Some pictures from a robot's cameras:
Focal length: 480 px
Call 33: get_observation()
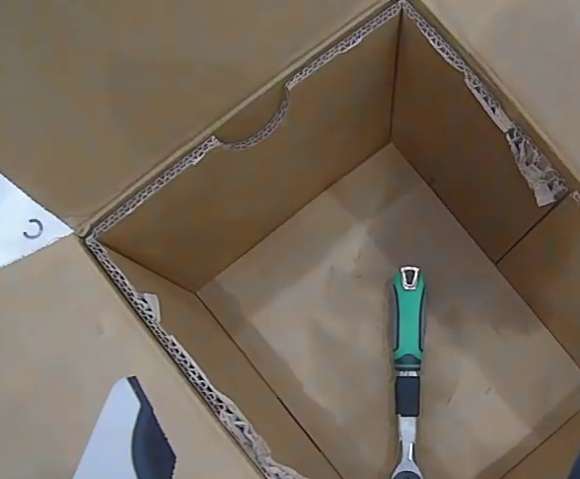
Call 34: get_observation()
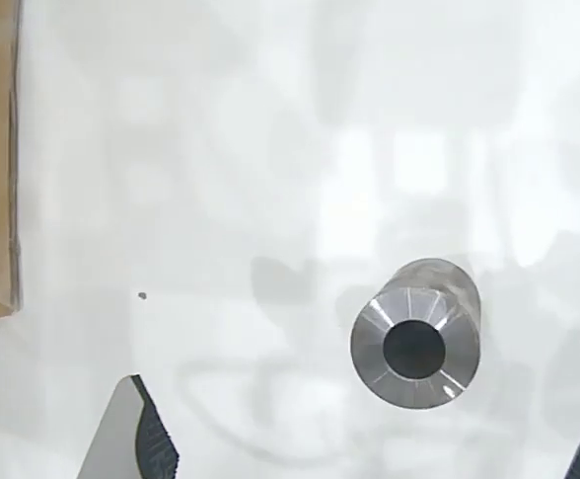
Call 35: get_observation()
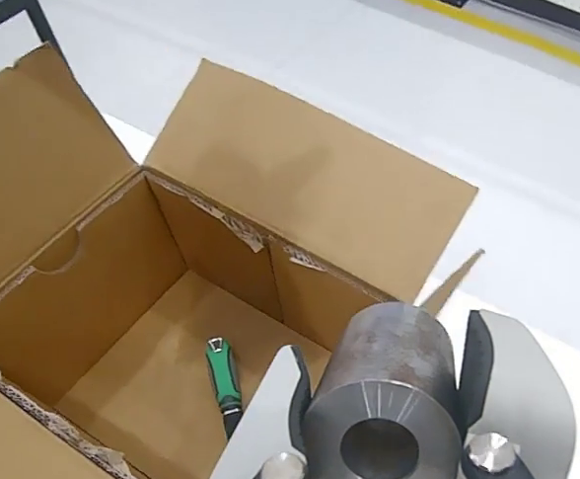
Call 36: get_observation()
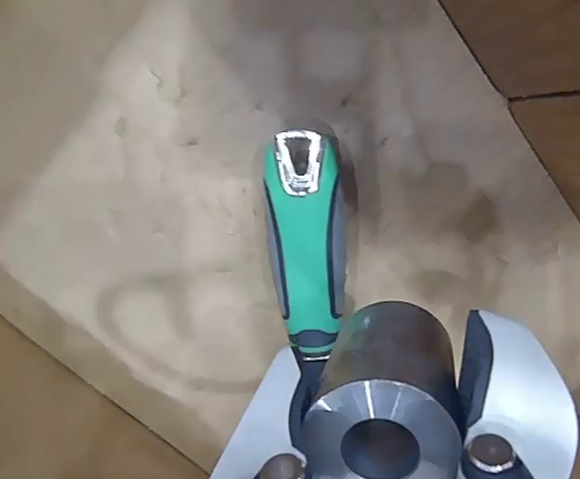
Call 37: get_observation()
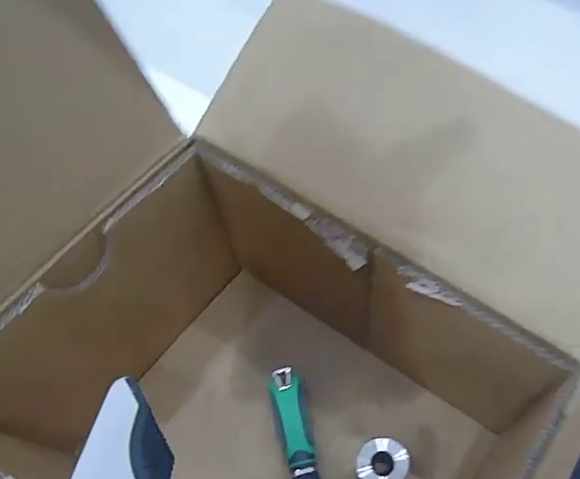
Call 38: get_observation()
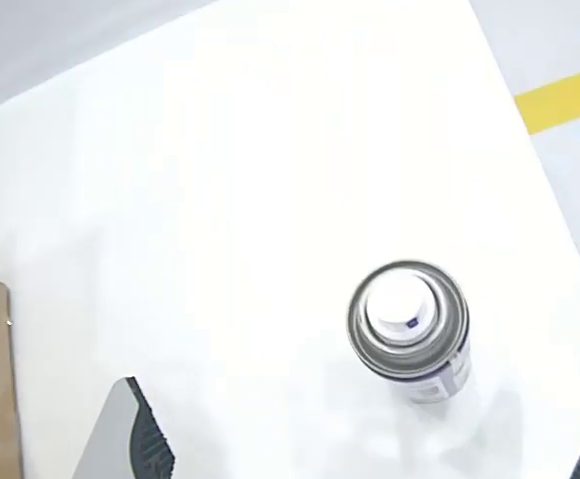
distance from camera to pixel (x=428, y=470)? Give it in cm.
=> 22.4 cm
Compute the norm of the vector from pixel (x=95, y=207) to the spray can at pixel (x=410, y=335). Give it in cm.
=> 28.1 cm
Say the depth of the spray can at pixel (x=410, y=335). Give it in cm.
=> 15.2 cm
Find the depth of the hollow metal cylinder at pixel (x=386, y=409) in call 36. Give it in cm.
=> 9.3 cm
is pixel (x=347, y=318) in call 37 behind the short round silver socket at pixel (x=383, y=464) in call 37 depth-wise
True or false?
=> true
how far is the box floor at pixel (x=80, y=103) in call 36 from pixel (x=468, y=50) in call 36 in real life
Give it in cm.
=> 14.8 cm
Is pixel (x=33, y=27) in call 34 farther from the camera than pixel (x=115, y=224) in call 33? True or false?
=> false
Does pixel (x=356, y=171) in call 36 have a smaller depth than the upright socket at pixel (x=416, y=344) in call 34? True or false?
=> false
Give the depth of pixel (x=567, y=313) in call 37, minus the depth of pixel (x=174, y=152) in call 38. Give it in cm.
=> -11.1 cm
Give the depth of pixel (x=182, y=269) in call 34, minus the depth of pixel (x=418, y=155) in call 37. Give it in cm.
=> -8.6 cm
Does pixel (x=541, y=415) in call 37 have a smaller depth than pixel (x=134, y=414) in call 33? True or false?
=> false
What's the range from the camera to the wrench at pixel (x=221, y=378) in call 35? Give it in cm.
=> 51.1 cm
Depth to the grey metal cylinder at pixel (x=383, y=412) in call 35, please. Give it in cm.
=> 9.8 cm
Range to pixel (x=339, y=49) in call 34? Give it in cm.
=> 17.7 cm
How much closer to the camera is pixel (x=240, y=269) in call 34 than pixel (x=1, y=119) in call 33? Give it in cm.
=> 4.1 cm
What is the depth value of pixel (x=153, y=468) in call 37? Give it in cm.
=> 9.7 cm
